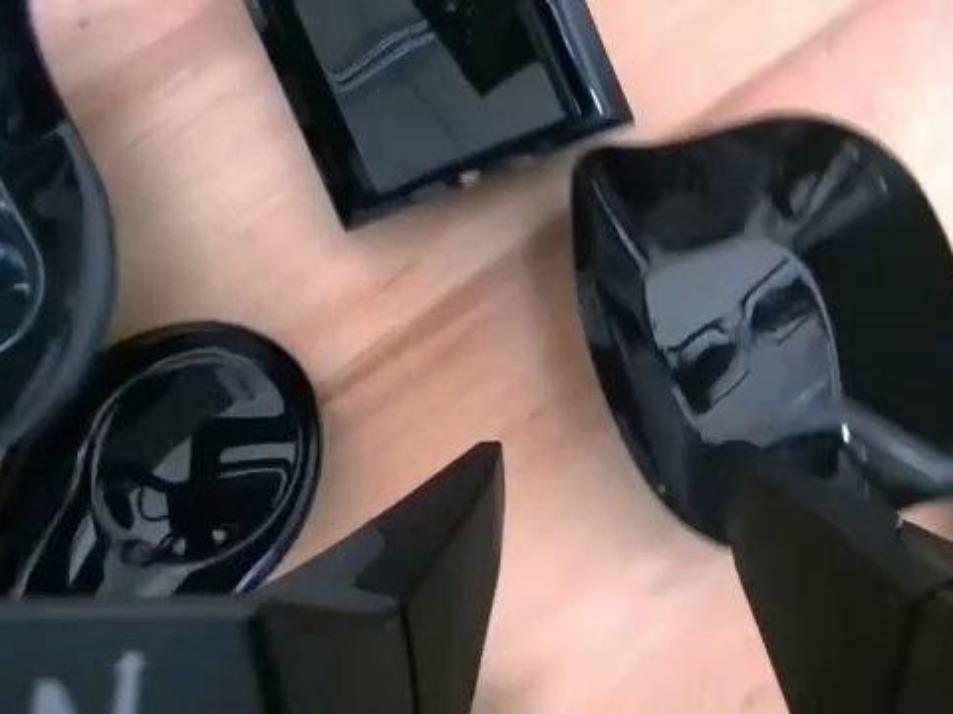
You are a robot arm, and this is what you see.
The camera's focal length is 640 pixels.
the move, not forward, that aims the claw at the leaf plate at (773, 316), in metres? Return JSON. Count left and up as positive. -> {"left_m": -0.032, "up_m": 0.021}
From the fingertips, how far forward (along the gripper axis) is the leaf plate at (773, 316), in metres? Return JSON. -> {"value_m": 0.025}
